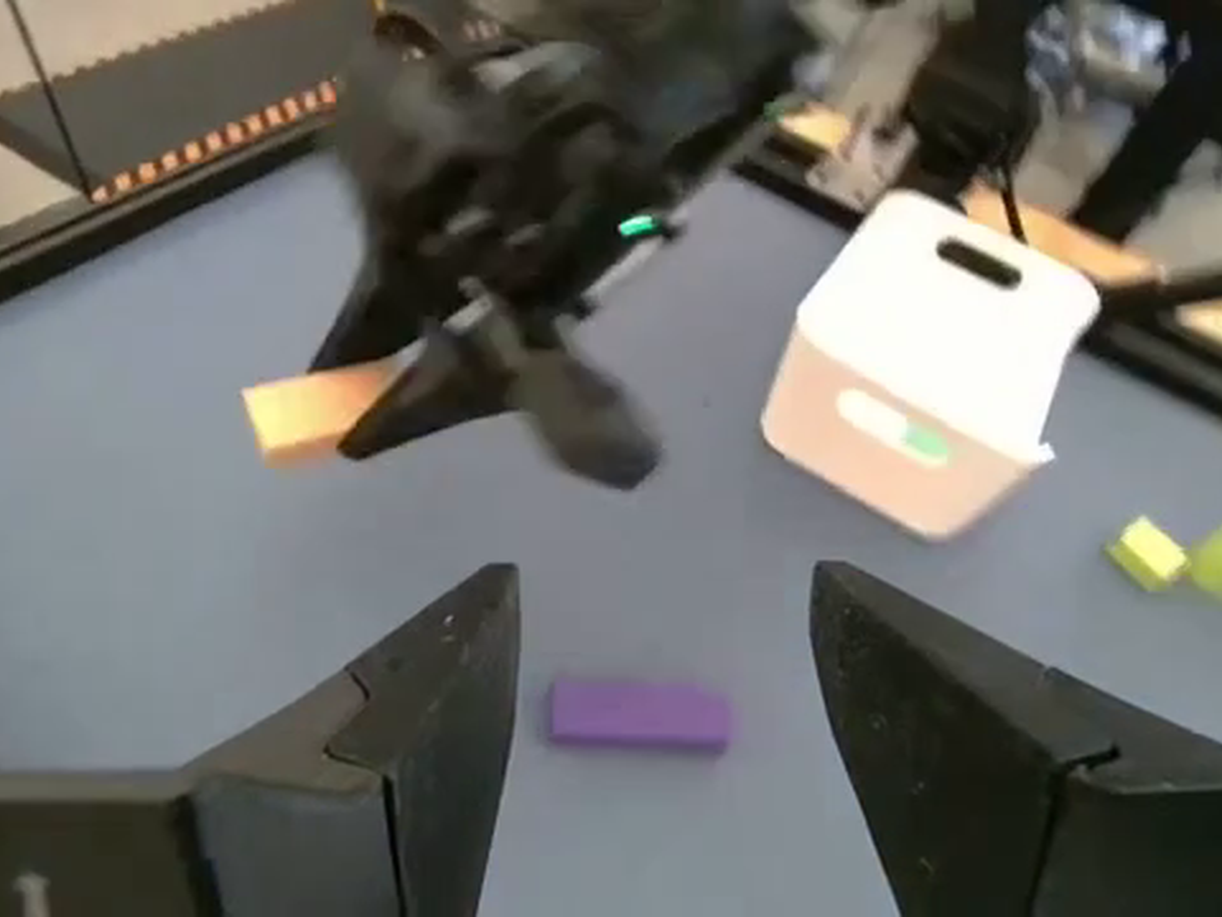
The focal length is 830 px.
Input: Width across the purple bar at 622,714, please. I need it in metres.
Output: Around 0.025 metres across.
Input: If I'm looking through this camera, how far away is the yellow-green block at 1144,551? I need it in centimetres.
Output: Approximately 45.1 centimetres.
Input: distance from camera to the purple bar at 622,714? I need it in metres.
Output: Around 0.334 metres.
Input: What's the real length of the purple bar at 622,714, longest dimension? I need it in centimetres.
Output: About 7.5 centimetres, I think.
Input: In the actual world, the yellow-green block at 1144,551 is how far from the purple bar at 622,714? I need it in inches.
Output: About 12.6 inches, straight-line.
